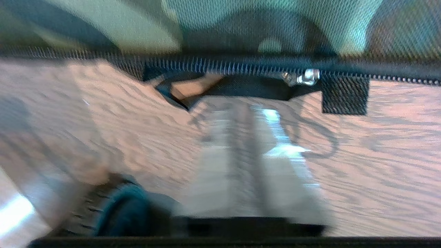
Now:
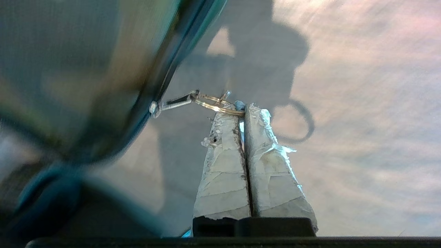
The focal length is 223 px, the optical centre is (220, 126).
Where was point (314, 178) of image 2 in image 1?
out of view
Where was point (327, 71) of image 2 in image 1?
out of view
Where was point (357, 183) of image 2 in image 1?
out of view
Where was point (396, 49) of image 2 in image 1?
out of view
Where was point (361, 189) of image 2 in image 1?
out of view
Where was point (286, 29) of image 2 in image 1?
out of view
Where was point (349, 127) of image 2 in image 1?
out of view
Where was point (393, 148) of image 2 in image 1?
out of view
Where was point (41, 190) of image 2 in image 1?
[120, 207]
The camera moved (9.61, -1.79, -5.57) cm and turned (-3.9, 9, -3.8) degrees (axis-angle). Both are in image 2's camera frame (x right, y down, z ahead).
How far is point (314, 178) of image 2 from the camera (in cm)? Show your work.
In image 1: out of view, so can't triangulate
Estimated depth ≈ 35.9 cm
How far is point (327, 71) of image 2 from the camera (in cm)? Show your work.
In image 1: out of view, so can't triangulate
Estimated depth ≈ 26.1 cm
